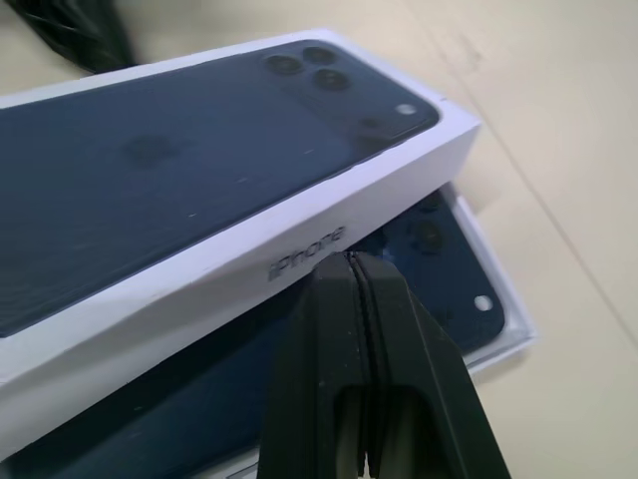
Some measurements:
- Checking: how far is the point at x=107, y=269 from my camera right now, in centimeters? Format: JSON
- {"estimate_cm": 8.4}
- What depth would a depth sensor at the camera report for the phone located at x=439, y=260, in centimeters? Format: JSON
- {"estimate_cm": 14.9}
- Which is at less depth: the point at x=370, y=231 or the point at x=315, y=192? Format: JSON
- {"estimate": "point at x=315, y=192"}
